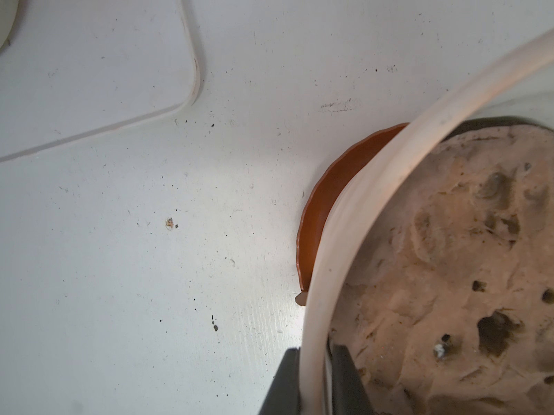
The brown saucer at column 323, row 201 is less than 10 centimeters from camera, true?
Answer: no
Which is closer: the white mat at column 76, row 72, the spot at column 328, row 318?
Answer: That's the spot at column 328, row 318.
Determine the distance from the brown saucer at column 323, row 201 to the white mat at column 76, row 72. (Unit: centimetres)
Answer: It's about 25.3 centimeters.
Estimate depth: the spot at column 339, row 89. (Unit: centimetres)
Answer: Approximately 19.6 centimeters.
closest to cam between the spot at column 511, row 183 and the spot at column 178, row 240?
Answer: Should be the spot at column 511, row 183.
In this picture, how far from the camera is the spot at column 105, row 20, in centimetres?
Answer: It's about 22.9 centimeters away.
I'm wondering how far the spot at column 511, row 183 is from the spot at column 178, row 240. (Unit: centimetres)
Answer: Roughly 24.2 centimeters.
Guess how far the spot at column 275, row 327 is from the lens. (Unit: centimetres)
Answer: Maybe 22.7 centimeters.
